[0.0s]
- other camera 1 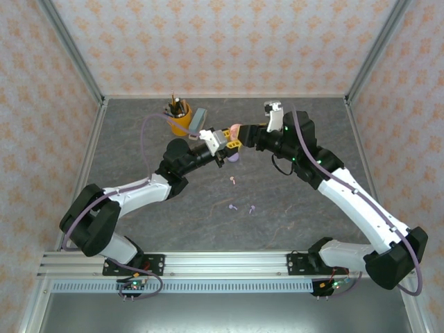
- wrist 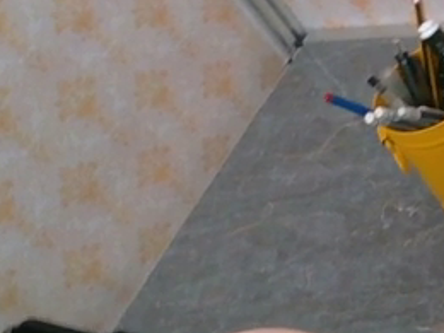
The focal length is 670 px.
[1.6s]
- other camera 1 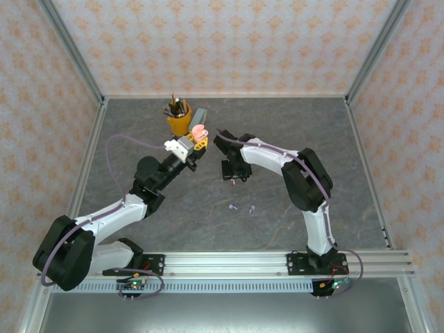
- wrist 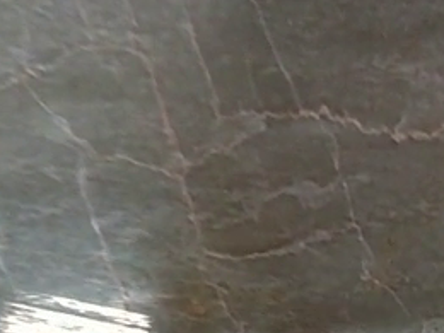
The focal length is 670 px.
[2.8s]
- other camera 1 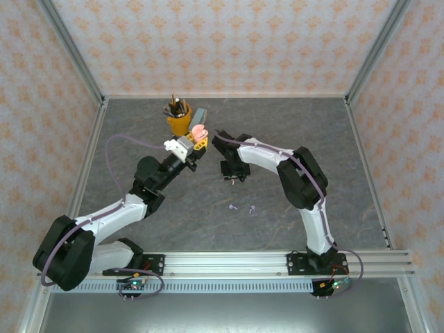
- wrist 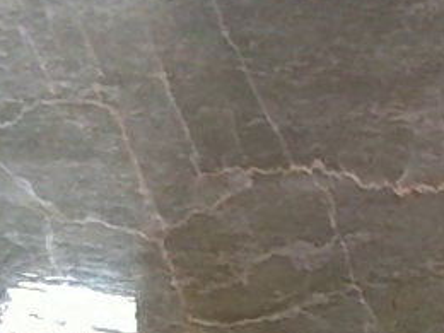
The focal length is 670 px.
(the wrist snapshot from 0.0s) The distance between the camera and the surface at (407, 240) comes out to fifty-four centimetres.
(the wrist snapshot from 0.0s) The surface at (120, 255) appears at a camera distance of eighty-three centimetres.
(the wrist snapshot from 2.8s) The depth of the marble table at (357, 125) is eight centimetres.
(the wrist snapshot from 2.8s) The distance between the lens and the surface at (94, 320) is nine centimetres.
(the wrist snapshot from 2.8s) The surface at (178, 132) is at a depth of eight centimetres.
